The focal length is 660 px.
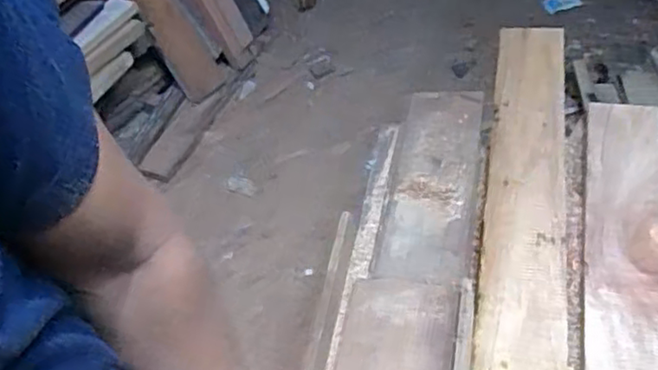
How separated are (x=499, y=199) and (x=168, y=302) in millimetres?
583

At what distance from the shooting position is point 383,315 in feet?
2.48

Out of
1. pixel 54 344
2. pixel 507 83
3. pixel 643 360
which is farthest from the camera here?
pixel 507 83

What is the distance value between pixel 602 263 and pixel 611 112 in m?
0.29

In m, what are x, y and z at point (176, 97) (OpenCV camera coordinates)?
(-0.463, -0.266, 2.028)

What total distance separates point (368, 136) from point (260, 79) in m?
0.45

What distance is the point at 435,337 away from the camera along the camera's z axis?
0.72m

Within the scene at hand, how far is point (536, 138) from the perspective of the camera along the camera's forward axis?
0.97 m

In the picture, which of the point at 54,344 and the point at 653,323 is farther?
the point at 653,323

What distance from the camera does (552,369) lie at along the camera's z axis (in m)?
0.72

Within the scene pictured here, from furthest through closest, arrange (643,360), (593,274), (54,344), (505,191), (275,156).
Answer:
(275,156) > (505,191) > (593,274) > (643,360) > (54,344)

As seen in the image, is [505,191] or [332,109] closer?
[505,191]

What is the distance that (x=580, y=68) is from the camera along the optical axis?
190.7cm

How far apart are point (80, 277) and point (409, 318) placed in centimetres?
43.3

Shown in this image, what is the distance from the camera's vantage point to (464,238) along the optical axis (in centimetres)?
80.7

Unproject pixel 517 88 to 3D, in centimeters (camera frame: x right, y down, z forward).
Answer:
(30.6, -15.6, 105.8)

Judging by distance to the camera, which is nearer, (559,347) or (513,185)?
(559,347)

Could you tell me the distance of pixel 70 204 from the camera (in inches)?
13.50

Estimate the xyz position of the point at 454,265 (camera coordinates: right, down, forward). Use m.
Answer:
(0.149, 0.096, 0.780)

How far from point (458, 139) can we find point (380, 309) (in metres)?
0.30

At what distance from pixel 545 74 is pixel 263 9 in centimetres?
132.2

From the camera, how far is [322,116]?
6.550 ft

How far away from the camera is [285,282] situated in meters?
1.66
